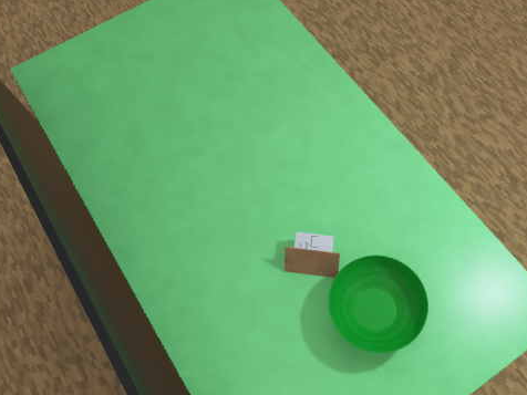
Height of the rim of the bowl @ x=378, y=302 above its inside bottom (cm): 7.0
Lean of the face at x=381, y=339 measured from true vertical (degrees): 52
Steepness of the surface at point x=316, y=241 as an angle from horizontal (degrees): 0
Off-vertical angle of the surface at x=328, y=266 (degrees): 36
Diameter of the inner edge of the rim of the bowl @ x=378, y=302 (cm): 22.1
